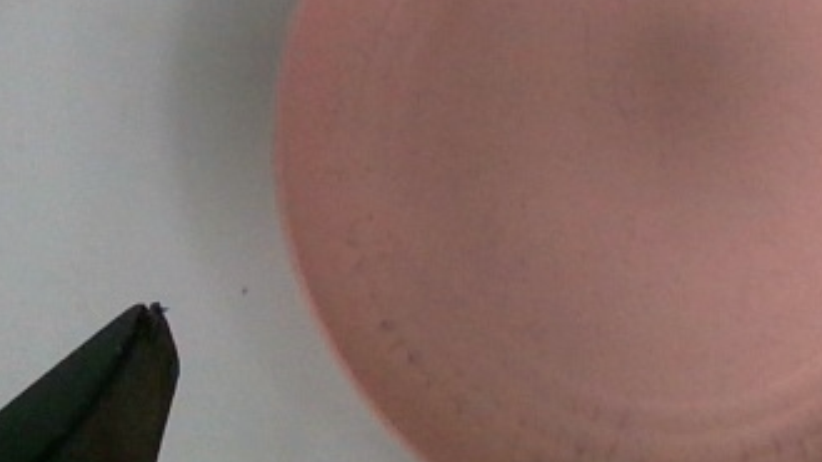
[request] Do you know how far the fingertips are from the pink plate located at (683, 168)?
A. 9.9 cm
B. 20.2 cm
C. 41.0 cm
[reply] B
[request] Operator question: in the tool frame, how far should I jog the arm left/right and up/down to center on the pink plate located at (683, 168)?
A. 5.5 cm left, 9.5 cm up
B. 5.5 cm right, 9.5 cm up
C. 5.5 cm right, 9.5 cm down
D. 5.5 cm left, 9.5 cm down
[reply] C
